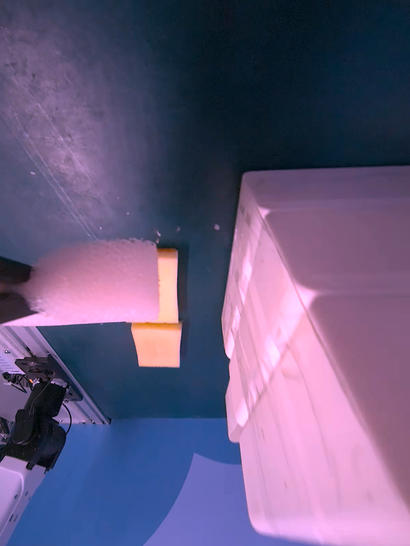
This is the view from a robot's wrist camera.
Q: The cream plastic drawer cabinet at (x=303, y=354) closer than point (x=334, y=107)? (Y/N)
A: Y
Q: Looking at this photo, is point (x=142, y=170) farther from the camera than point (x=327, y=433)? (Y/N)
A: Y
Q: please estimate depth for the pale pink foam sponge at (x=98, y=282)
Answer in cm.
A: 7.9
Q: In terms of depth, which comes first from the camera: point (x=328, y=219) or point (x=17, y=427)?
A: point (x=328, y=219)
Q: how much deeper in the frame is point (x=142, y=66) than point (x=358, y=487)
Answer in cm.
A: 9.9
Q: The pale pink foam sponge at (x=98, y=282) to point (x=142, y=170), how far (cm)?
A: 15.5
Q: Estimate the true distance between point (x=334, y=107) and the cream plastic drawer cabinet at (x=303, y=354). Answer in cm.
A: 18.4
